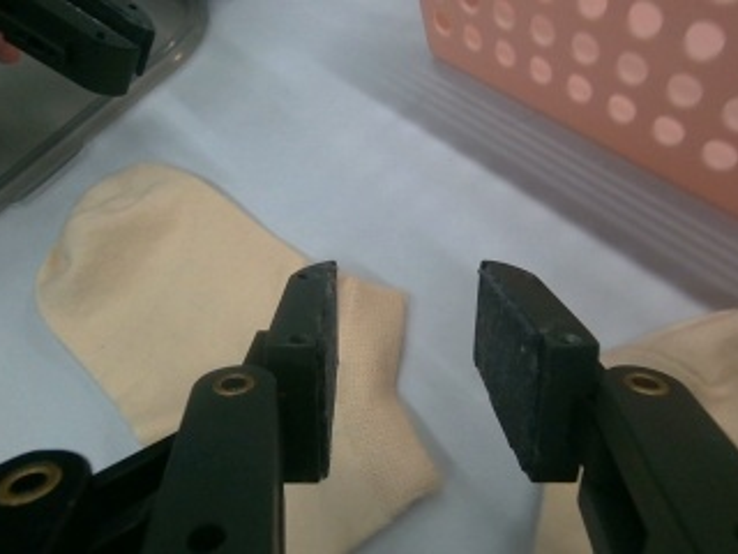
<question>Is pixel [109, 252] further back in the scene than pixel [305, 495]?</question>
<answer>yes</answer>
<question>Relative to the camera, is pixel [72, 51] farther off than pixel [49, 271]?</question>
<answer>no</answer>
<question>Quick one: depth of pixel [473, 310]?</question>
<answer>15.7 centimetres</answer>
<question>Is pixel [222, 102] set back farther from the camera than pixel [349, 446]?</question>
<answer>yes</answer>
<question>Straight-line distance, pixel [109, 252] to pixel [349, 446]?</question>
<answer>12.2 centimetres</answer>
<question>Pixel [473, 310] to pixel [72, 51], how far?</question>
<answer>16.3 centimetres</answer>
